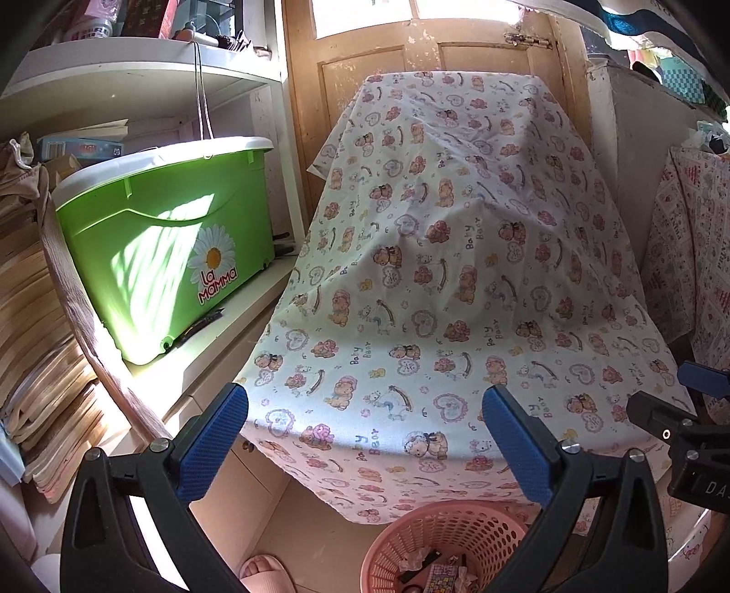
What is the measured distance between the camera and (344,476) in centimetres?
27.9

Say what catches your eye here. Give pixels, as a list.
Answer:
- wooden door (365, 59)
- pink slipper (265, 570)

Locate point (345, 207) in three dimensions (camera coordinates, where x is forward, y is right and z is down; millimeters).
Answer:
(450, -30, -162)

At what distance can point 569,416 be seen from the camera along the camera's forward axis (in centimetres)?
20.2

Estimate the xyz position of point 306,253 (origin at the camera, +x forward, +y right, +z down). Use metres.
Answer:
(0.477, -0.098, -0.088)

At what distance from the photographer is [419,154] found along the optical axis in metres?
0.382

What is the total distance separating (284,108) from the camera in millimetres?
464

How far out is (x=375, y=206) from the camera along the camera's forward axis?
16.07 inches

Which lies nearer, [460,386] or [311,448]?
[311,448]

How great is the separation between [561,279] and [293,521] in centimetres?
69.9

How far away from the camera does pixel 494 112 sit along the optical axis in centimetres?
37.7

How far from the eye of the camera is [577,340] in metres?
0.292

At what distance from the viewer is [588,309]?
0.314 metres

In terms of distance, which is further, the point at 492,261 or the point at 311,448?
the point at 492,261

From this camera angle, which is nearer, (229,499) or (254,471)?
(229,499)

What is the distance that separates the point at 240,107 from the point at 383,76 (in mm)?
342

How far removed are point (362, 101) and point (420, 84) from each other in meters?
0.122

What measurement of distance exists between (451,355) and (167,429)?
0.371m
